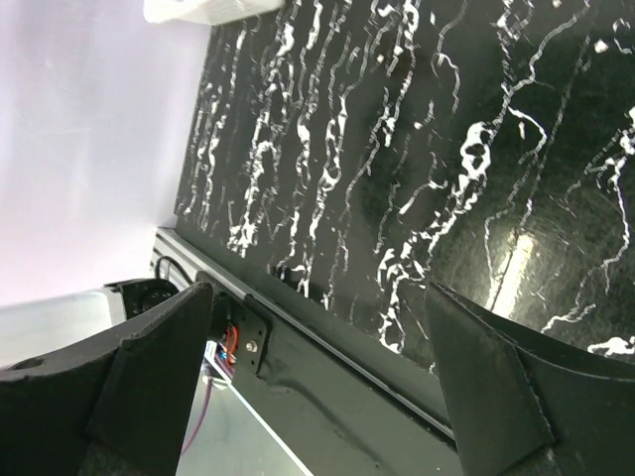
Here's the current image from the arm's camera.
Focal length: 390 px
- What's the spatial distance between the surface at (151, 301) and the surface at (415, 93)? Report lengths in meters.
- Approximately 0.353 meters.
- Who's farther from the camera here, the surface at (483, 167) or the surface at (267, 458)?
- The surface at (267, 458).
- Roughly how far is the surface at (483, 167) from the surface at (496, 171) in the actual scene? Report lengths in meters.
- Approximately 0.011 meters.
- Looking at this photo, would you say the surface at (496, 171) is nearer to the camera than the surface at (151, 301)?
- Yes.
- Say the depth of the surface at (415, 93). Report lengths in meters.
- Approximately 0.347 meters.
